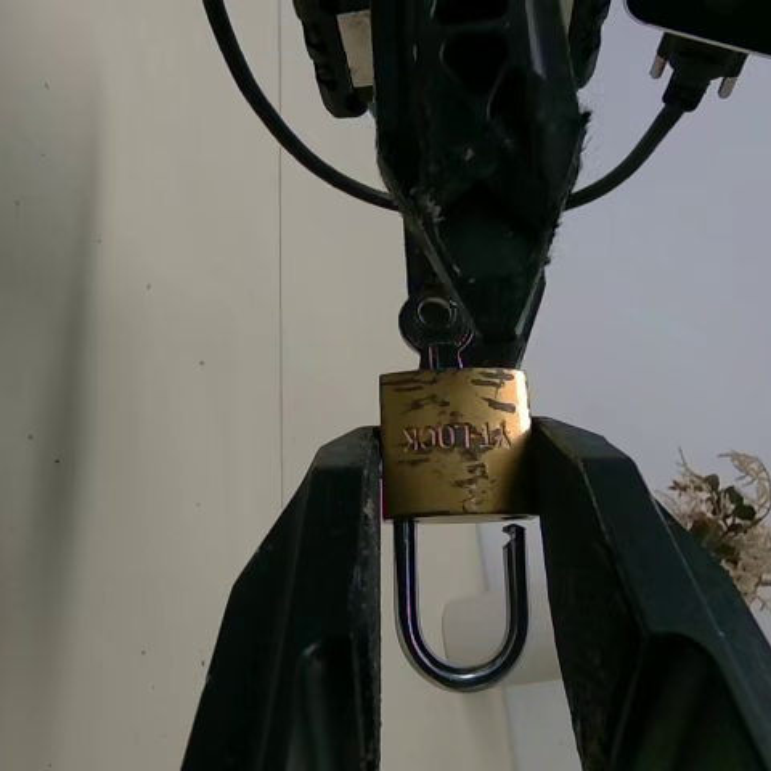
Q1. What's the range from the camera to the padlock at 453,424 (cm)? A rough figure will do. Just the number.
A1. 9

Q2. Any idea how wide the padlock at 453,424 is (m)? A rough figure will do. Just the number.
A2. 0.02

